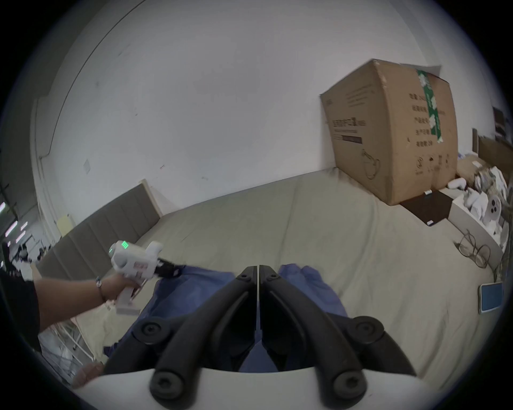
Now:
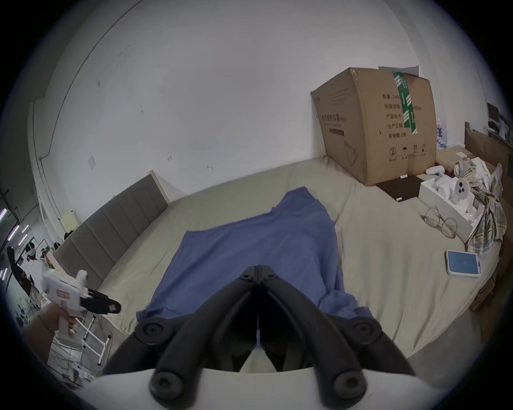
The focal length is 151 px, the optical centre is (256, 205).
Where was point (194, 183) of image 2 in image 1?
[188, 196]
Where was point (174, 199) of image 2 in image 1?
[166, 213]
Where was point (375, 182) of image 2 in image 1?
[399, 201]
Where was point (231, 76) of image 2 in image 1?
[230, 76]
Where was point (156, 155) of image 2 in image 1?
[148, 163]
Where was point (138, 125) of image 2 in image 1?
[131, 130]
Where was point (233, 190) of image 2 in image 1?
[229, 206]
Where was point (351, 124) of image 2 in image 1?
[372, 129]
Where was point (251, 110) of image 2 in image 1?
[252, 115]
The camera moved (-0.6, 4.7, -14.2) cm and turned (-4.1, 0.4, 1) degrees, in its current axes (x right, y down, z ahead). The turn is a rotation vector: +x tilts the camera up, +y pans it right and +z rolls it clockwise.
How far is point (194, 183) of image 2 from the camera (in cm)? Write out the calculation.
Same point in image 1: (188, 196)
Lens distortion: small
With the camera's turn undone = (188, 196) rotated by (4.1, -0.4, -1) degrees = (186, 186)
Parallax in x = 186 - 194 = -8 px, too small to triangulate
Depth ≈ 128.0 cm
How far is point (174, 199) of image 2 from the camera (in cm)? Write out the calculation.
Same point in image 1: (166, 213)
Lens distortion: too large to triangulate
Depth ≈ 138.1 cm
